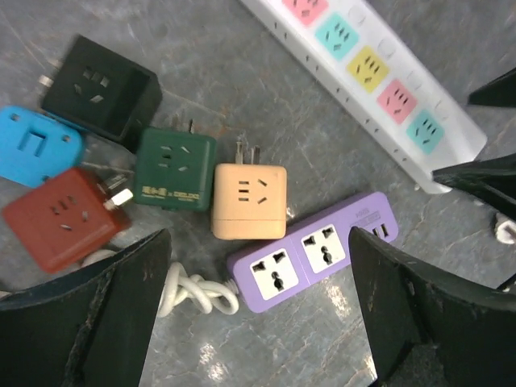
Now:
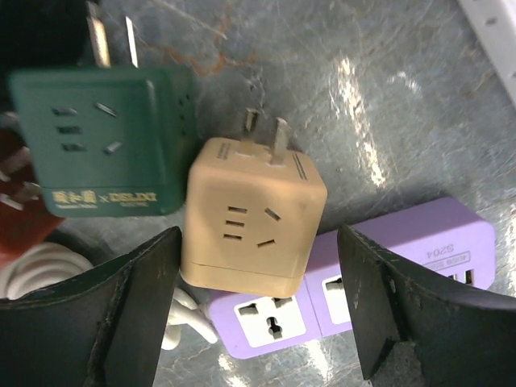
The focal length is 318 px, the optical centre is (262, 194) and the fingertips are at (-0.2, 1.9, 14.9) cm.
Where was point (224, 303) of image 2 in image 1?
[243, 263]
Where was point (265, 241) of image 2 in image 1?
[261, 199]
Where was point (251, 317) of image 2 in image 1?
[261, 272]
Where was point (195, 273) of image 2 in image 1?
[225, 227]
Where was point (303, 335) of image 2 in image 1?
[297, 285]
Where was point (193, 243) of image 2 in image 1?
[222, 207]
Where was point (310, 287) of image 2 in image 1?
[295, 245]
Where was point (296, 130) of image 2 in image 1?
[267, 161]
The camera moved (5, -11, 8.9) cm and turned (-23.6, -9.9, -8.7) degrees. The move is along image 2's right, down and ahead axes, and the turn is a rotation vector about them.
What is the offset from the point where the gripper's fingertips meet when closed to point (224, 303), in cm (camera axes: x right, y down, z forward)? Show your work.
In image 1: (243, 263)
Lens distortion: small
With the camera's turn undone = (243, 263) rotated by (23.6, 9.9, 8.7) degrees = (299, 131)
Shift in y = 131 - 303 = -172 px
Pixels from centre = 131 - 194 = -63 px
Depth = (focal length · move down - pixels from centre · move ahead) / shift = (318 · (-11) - (-63) · 8.9) / (-172) = (-3498 - (-560.7)) / (-172) = -2937.3 / (-172) = 17.1 cm
Right of the camera = (x - centre x) · depth / focal length = (224 - 262) · 17.1 / 318 = -2.0 cm
Down from the camera = (y - centre y) · depth / focal length = (303 - 194) · 17.1 / 318 = 5.9 cm
From the fingertips = (right, down, depth) - fingertips = (-2.0, 5.9, 17.1) - (-0.2, 1.9, 14.9) = (-1.8, 4.0, 2.2) cm
Between the fingers? no
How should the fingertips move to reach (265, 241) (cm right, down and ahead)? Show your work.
In image 1: (261, 199)
Lens distortion: small
With the camera's turn undone = (261, 199) rotated by (23.6, 9.9, 8.7) degrees = (329, 64)
Shift in y = 64 - 241 = -177 px
Pixels from centre = 64 - 194 = -130 px
Depth = (focal length · move down - pixels from centre · move ahead) / shift = (318 · (-11) - (-130) · 8.9) / (-177) = (-3498 - (-1157)) / (-177) = -2341 / (-177) = 13.2 cm
Right of the camera = (x - centre x) · depth / focal length = (265 - 262) · 13.2 / 318 = 0.1 cm
Down from the camera = (y - centre y) · depth / focal length = (241 - 194) · 13.2 / 318 = 2.0 cm
From the fingertips = (right, down, depth) - fingertips = (0.1, 2.0, 13.2) - (-0.2, 1.9, 14.9) = (0.3, 0.1, -1.7) cm
Between the fingers? maybe
